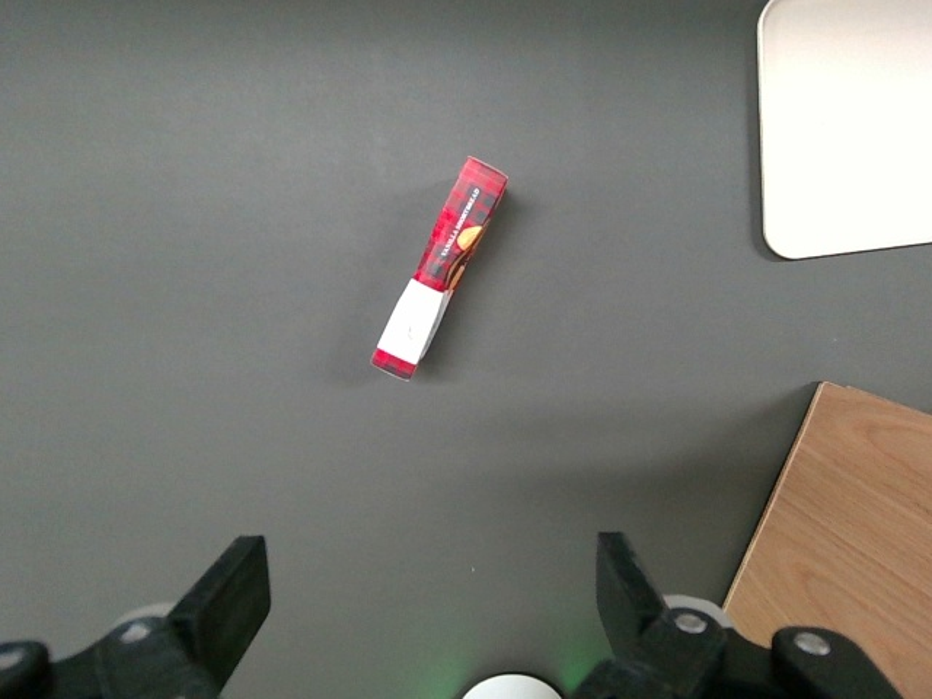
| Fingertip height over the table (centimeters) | 47.1 |
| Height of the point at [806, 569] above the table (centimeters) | 9.7 |
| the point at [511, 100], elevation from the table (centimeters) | 0.0 |
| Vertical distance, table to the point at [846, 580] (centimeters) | 14.4 |
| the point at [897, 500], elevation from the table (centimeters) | 15.7 |
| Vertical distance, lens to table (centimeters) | 62.2 |
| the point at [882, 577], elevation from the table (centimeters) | 17.5 |
